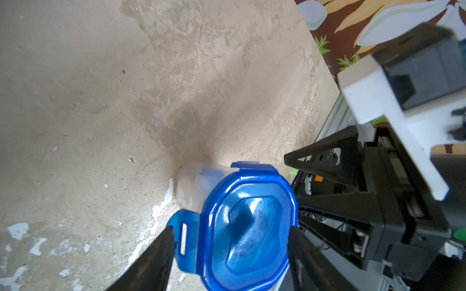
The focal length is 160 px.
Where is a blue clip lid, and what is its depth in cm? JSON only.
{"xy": [237, 256], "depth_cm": 10.7}
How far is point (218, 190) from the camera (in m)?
0.101
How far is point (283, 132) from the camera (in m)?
0.333
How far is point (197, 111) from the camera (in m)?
0.245
